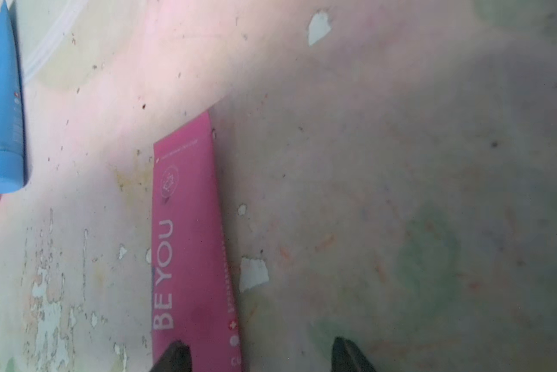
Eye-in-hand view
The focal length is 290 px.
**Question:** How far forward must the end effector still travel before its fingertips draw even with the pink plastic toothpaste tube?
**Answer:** 25 mm

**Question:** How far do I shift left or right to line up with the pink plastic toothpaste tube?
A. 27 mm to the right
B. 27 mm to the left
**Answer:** B.

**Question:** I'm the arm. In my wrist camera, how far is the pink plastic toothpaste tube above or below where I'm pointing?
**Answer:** 11 mm up

